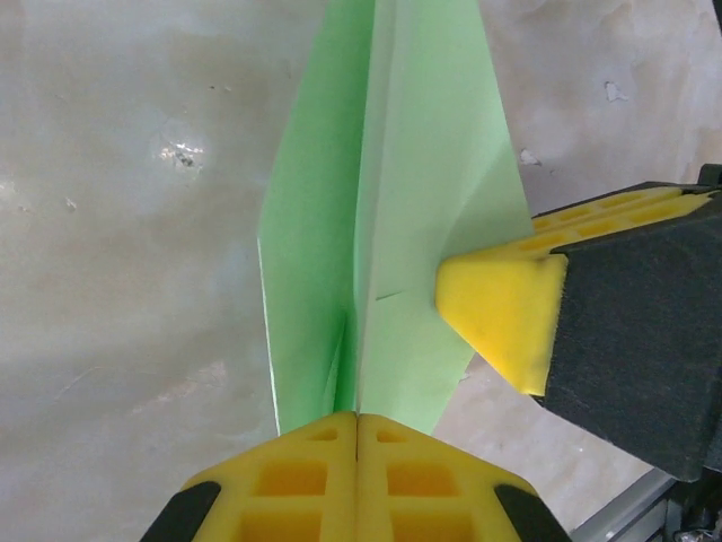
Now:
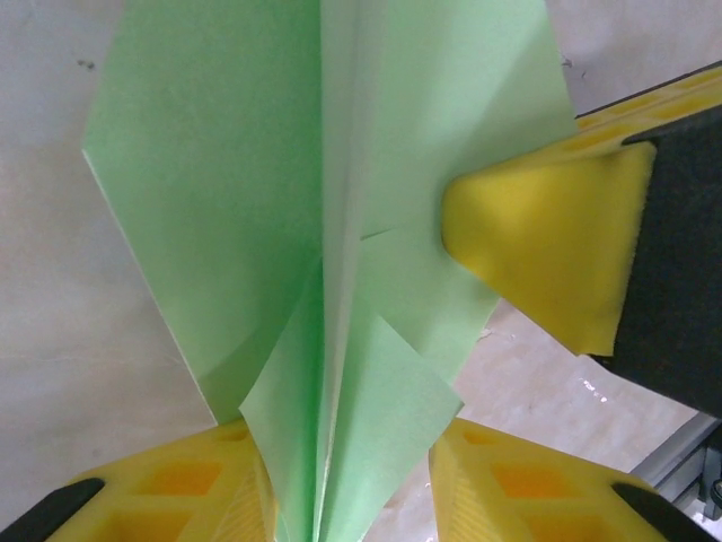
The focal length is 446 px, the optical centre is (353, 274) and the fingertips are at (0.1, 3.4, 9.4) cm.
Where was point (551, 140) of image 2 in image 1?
[512, 237]
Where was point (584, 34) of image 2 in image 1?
[552, 141]
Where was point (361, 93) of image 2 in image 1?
[378, 194]
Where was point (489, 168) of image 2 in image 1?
[468, 254]
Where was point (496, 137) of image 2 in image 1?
[474, 229]
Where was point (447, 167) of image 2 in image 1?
[439, 249]
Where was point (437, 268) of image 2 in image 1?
[431, 323]
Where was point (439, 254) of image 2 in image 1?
[432, 313]
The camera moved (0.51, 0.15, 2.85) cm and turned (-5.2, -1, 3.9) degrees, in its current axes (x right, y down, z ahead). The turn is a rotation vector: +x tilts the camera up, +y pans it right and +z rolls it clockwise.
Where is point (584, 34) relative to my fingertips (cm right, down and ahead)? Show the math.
Match in image 1: (552, 141)
Lens distortion: small
With the camera's turn undone = (552, 141) rotated by (5.2, 1, -3.9) degrees = (557, 80)
Parallax in y = 80 − 34 = 46 px
Pixels from centre = 80 − 274 = -194 px
Depth = (focal length × move down − pixels from centre × move ahead) / parallax = (446 × 0.15 − (-194) × 2.85) / 46 = (66.9 − (-552.9)) / 46 = 619.8 / 46 = 13.5 cm
Right of the camera ≈ 7.1 cm
Down from the camera ≈ -7.4 cm
From the fingertips = (right, down, depth) − fingertips = (7.1, -7.4, 13.5) − (0.1, 3.4, 9.4) = (7.0, -10.8, 4.1) cm
Between the fingers? no
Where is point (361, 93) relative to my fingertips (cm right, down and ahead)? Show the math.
Match in image 1: (378, 194)
Lens distortion: small
With the camera's turn undone = (378, 194) rotated by (5.2, 1, -3.9) degrees = (379, 149)
Parallax in y = 149 − 93 = 56 px
Pixels from centre = 149 − 274 = -125 px
Depth = (focal length × move down − pixels from centre × move ahead) / parallax = (446 × 0.15 − (-125) × 2.85) / 56 = (66.9 − (-356.25)) / 56 = 423.15 / 56 = 7.6 cm
Right of the camera = (x − centre x) × depth / focal length = (361 − 353) × 7.6 / 446 = 0.1 cm
Down from the camera = (y − centre y) × depth / focal length = (93 − 274) × 7.6 / 446 = -3.1 cm
From the fingertips = (right, down, depth) − fingertips = (0.1, -3.1, 7.6) − (0.1, 3.4, 9.4) = (0.0, -6.5, -1.8) cm
Between the fingers? no
